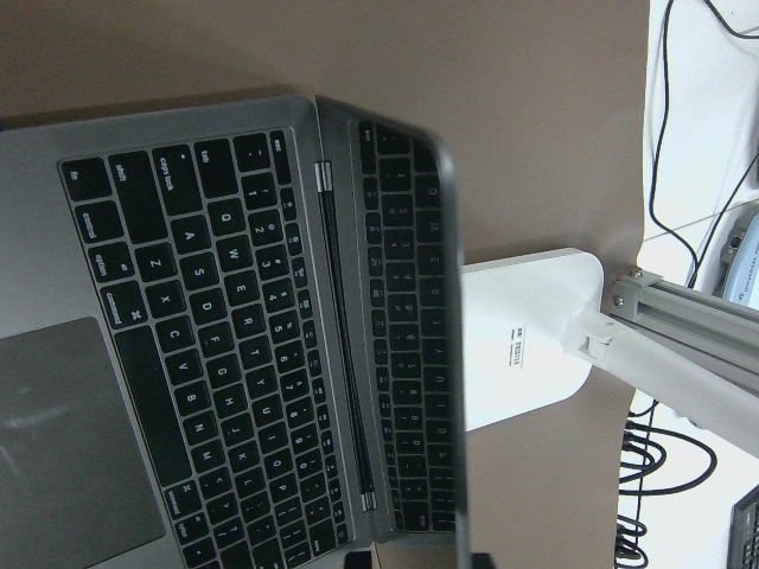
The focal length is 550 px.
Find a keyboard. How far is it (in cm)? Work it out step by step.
Location: (191, 225)
Edge pixels: (123, 371), (319, 342)
Size in the image = √((319 − 123)² + (371 − 342)²) = 198 px
Physical size ≈ 10.4 cm
Distance from the camera = focal length × physical size ÷ size in the image = 550 × 10.4 ÷ 198 = 28.9 cm
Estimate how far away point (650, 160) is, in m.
0.584
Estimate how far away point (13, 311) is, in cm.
24.4
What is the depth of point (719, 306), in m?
0.386
